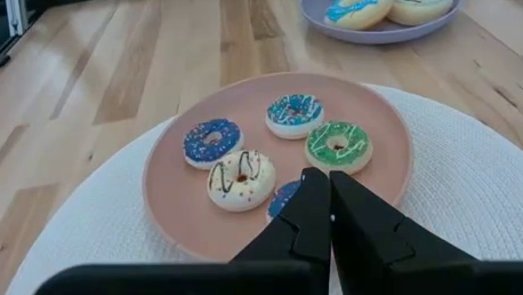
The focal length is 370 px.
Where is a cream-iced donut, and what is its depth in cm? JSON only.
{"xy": [241, 180], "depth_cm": 26.5}
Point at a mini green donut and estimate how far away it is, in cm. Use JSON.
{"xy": [338, 148], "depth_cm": 27.7}
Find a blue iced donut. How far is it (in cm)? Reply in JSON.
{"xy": [214, 140], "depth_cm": 29.9}
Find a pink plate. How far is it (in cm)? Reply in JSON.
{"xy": [211, 231], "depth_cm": 24.4}
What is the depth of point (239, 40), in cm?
47.2
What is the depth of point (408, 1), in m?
0.42
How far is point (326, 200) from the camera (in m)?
0.08
